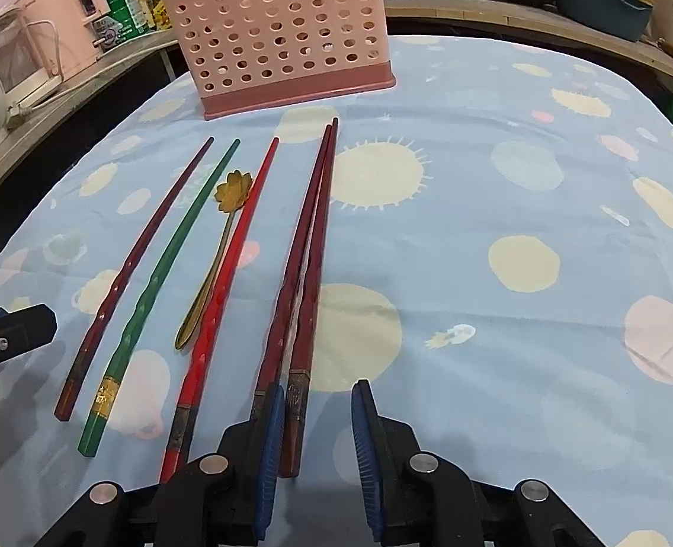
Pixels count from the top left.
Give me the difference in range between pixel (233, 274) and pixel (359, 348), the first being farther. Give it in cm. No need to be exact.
Around 4 cm
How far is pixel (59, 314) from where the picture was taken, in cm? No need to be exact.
Around 18 cm
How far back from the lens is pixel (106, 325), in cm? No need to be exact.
Around 17 cm
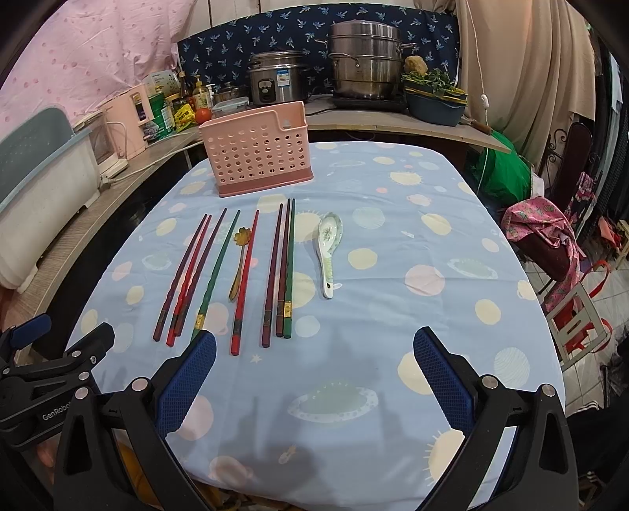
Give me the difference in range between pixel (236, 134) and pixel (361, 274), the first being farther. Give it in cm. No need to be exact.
Around 8 cm
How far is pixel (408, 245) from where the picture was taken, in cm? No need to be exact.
Around 30 cm
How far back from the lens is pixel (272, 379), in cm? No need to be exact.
Around 20 cm
